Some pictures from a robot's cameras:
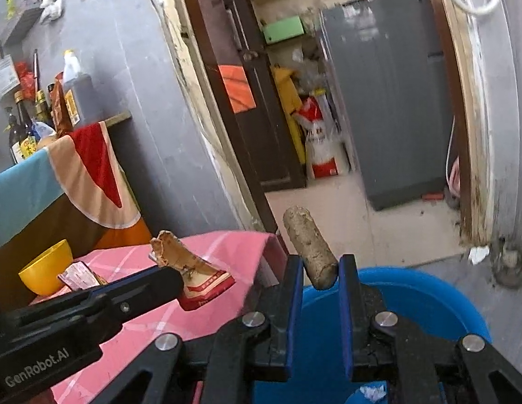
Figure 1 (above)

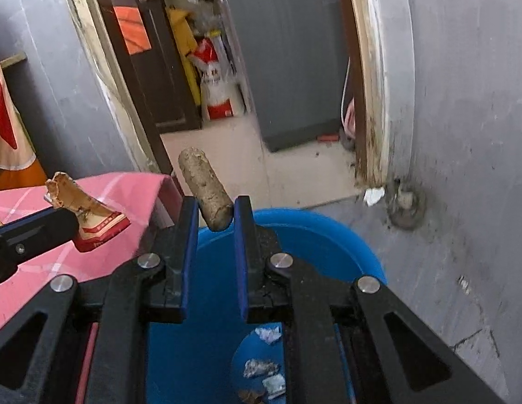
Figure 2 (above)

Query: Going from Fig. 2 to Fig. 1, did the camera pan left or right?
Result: Left.
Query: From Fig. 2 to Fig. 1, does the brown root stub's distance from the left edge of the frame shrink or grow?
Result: Grow.
